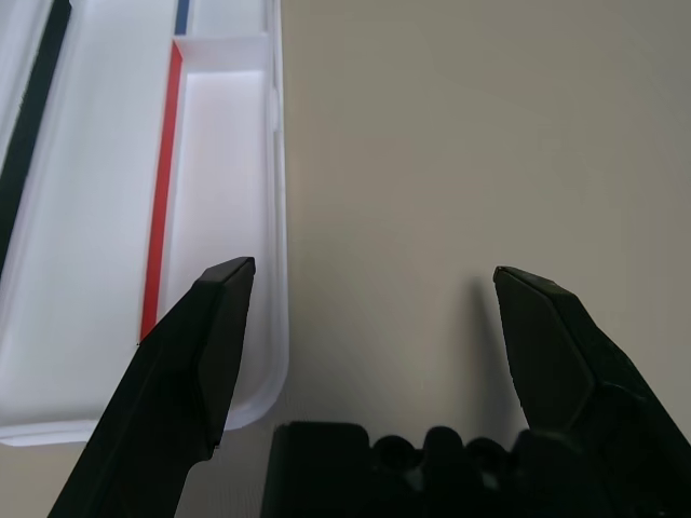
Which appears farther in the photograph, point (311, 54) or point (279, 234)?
point (311, 54)

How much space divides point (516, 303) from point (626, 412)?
38mm

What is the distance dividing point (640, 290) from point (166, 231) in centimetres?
14.9

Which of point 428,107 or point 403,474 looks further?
point 428,107

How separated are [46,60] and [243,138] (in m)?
0.08

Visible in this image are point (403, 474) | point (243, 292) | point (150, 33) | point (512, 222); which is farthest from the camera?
point (150, 33)

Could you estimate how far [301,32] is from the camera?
16.6cm

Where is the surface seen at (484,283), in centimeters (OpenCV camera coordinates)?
(4.1, 0.7, 12.7)

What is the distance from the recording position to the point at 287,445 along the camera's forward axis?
0.06 metres

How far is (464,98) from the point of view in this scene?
0.15m

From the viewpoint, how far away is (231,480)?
0.10 m

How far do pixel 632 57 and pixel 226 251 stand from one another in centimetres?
17.3

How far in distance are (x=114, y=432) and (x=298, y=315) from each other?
0.06 m

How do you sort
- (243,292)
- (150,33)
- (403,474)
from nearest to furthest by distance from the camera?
(403,474) → (243,292) → (150,33)

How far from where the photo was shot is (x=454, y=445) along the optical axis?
6.2 cm

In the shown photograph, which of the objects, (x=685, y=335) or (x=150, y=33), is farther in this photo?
(x=150, y=33)

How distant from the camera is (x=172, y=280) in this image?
0.430 feet

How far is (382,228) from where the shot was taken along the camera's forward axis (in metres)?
0.13

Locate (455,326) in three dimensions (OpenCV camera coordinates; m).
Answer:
(0.031, 0.019, 0.122)

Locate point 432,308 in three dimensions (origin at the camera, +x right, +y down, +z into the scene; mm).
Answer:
(25, 14, 123)

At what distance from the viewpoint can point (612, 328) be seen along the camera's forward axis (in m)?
0.12

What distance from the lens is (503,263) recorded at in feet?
0.43

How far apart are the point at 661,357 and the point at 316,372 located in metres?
0.10
